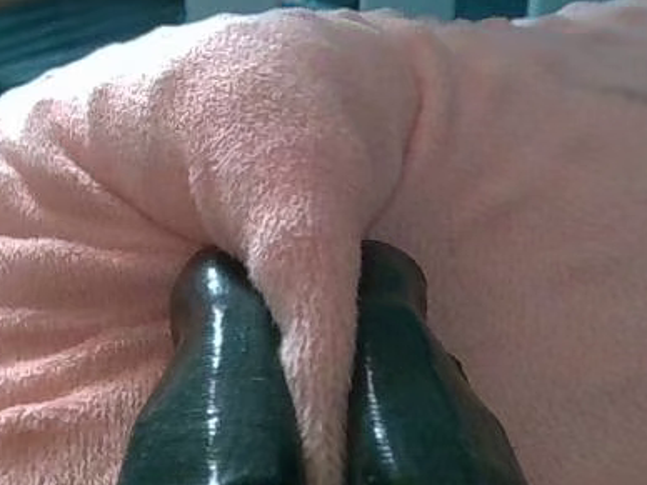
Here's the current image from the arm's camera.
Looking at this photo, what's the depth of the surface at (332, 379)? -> Maybe 6.4 cm.
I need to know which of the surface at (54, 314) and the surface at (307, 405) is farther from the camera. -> The surface at (54, 314) is further.
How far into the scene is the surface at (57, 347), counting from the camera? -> 9.8 cm.
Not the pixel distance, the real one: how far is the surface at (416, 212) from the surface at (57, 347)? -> approx 6.1 cm
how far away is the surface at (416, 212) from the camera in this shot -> The surface at (416, 212) sits about 11.5 cm away.
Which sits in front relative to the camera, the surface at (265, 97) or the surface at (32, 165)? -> Closer: the surface at (265, 97)
